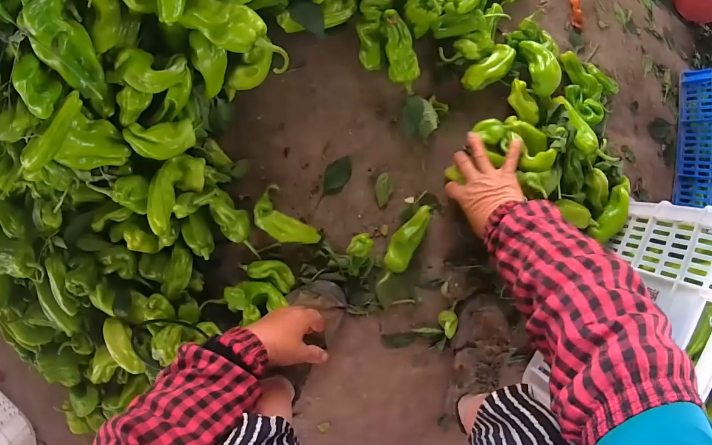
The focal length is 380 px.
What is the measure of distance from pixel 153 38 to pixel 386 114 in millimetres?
347

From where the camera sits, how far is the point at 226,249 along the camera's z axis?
0.53 metres

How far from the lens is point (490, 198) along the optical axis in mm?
436

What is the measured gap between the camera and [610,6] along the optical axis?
20.82 inches

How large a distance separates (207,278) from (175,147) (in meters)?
0.21

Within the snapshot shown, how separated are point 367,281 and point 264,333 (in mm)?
217

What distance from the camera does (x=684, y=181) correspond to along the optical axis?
566mm

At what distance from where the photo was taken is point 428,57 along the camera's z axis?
50.8cm

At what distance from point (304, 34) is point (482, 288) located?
1.514 ft

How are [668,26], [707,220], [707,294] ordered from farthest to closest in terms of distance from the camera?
[668,26] > [707,220] > [707,294]

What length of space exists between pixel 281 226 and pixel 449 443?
0.49 m

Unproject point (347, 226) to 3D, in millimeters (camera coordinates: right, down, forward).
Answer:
(-13, 6, 550)

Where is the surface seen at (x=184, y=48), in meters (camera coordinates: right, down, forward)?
(-0.213, -0.209, 0.384)

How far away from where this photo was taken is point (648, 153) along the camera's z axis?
584mm

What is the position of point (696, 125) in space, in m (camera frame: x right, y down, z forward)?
(0.724, -0.227, 0.539)

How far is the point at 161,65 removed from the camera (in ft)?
1.17

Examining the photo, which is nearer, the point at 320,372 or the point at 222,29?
the point at 222,29

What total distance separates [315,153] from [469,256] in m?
0.28

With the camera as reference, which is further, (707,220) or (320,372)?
(320,372)

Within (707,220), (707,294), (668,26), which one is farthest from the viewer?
(668,26)

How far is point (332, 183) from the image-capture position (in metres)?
0.54

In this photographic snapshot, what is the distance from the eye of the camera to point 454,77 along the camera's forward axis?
1.798 feet

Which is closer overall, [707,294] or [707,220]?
[707,294]
